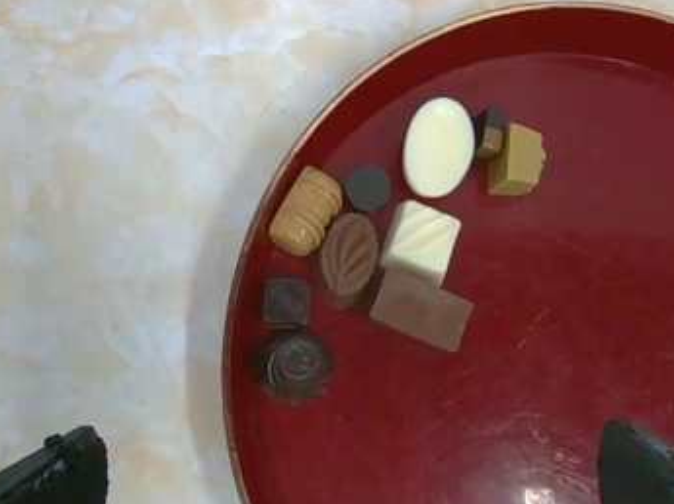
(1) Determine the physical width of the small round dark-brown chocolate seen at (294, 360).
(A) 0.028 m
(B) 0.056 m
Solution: A
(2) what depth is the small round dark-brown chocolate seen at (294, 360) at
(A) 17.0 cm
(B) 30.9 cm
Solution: B
